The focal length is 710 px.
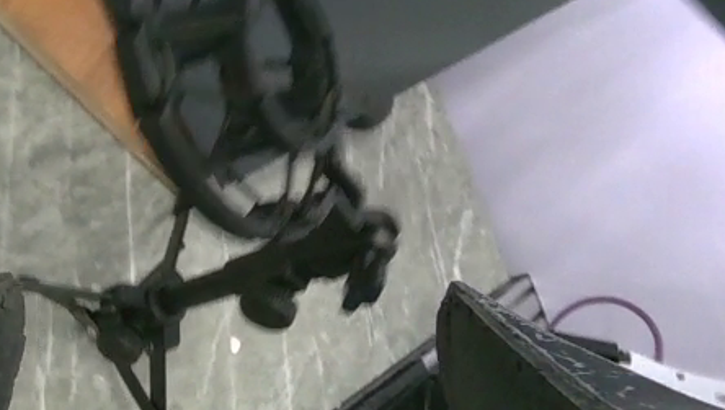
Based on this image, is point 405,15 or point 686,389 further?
point 686,389

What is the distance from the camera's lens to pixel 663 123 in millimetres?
745

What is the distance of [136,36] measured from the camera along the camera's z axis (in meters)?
0.159

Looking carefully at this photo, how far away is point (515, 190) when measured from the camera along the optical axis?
828 millimetres

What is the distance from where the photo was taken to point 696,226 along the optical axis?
29.57 inches

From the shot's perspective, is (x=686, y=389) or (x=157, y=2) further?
(x=686, y=389)

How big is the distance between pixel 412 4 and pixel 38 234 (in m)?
0.236

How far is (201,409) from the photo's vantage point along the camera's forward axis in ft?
1.335

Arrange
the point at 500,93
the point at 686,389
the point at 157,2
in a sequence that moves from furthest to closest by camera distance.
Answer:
the point at 500,93 > the point at 686,389 > the point at 157,2

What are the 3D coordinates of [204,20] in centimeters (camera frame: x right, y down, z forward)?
(-4.0, -4.6, 17.2)

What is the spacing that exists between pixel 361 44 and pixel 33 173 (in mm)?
193

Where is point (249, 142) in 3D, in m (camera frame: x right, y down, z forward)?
(-0.030, -0.016, 0.184)

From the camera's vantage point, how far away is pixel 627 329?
801 millimetres

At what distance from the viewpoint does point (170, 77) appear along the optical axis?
161mm

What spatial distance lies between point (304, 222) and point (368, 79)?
0.185 m

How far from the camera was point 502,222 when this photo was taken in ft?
2.764

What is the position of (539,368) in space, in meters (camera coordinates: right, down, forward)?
(0.024, 0.022, 0.101)

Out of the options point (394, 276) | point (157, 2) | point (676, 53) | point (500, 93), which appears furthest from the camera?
point (500, 93)

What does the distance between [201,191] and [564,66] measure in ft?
2.203

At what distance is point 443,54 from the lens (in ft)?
1.303

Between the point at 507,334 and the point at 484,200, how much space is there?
74.3 centimetres

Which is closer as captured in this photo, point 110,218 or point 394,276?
point 110,218

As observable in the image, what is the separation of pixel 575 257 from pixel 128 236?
55.5 centimetres
